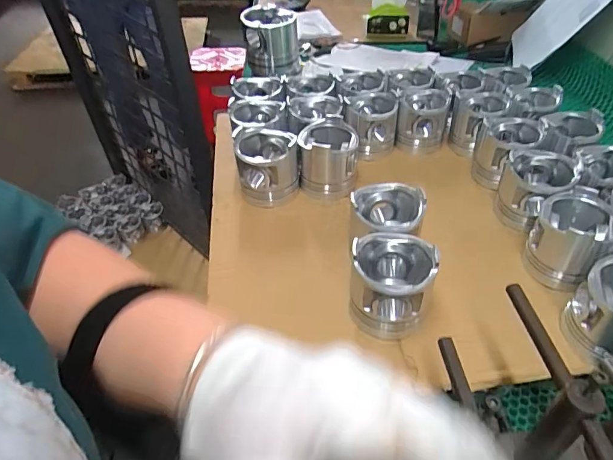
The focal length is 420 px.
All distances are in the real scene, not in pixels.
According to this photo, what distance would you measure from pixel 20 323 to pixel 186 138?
1144 millimetres

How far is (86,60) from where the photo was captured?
1.477 metres

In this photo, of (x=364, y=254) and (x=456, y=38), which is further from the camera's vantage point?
(x=456, y=38)

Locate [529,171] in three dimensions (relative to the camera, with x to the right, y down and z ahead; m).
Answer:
(0.316, -0.083, 0.578)

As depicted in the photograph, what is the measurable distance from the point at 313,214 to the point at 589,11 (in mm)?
957

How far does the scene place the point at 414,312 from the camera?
0.414 metres

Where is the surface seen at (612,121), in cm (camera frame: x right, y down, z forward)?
(74.2, -26.2, 97.5)

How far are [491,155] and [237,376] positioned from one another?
20.74 inches

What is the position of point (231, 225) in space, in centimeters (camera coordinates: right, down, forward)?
(-10.3, -0.6, 59.5)

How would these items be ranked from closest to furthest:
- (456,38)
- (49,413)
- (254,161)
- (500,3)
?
(49,413)
(254,161)
(500,3)
(456,38)

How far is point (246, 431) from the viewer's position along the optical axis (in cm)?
18.3

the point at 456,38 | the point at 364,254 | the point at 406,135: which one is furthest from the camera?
the point at 456,38

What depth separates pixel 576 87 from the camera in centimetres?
107.6

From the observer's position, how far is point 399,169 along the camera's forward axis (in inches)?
26.85

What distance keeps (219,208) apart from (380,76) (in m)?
0.372

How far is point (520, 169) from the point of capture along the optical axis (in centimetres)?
56.4

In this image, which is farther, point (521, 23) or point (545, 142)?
point (521, 23)

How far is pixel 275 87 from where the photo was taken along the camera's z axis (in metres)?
0.717

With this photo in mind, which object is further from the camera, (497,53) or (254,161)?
(497,53)

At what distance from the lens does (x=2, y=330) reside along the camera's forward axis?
0.157 meters

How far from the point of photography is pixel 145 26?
1.068 meters

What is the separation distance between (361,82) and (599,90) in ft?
2.306

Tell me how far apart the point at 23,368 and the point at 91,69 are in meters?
1.595
